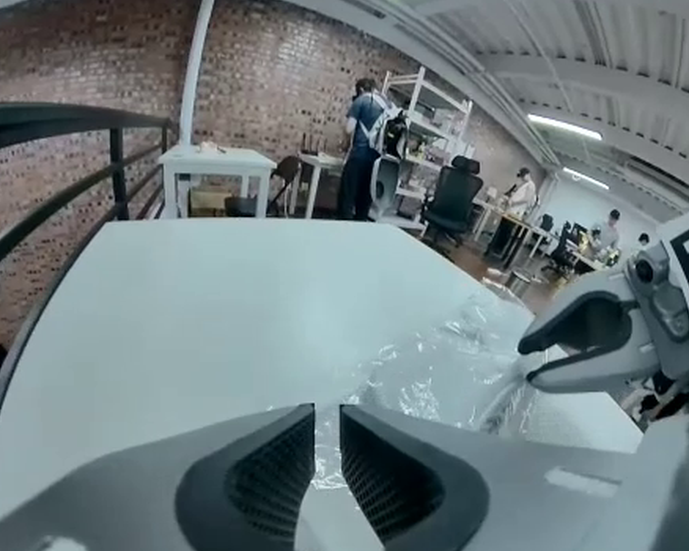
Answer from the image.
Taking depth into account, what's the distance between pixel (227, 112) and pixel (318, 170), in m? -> 1.12 meters
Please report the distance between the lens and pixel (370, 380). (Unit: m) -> 0.19 meters
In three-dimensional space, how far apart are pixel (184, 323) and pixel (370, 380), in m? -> 0.17 meters
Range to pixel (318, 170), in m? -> 2.23 meters
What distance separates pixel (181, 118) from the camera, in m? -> 1.69 meters
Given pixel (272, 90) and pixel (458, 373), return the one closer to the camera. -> pixel (458, 373)
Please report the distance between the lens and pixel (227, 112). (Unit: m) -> 1.97 meters
